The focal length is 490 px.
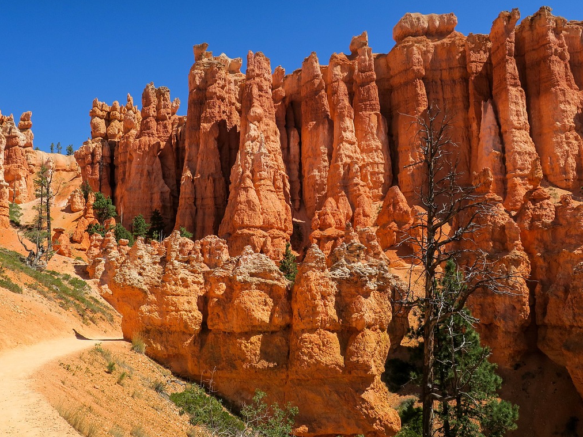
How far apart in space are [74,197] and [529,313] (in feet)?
160

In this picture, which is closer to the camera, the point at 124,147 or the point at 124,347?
the point at 124,347

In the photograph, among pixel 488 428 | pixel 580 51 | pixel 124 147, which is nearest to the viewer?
pixel 488 428

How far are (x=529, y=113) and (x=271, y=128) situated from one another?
2325cm

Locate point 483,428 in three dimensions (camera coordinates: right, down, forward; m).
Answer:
(7.29, 8.03, 19.40)

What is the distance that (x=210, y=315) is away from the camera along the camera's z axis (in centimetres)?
1444

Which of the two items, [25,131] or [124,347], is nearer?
[124,347]

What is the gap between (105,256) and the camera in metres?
37.5

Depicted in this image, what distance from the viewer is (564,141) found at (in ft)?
138

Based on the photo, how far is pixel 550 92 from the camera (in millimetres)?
43741

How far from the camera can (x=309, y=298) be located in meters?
14.2

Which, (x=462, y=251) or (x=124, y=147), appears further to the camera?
(x=124, y=147)

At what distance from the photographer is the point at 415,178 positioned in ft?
147

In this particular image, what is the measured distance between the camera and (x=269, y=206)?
43.0m

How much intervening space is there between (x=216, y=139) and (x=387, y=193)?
19512 millimetres

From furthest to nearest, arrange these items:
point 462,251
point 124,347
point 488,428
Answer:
point 488,428, point 124,347, point 462,251

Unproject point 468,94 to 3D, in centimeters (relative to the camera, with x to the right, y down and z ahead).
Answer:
(1651, -1168, 4718)

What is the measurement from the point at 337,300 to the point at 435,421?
8201mm

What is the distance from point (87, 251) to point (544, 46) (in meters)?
43.9

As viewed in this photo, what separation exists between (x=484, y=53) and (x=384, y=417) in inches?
1639

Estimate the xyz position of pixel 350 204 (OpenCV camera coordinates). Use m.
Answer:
(5.18, -1.28, 43.95)

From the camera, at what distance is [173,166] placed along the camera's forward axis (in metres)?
55.4

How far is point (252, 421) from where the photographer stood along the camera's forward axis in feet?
37.2
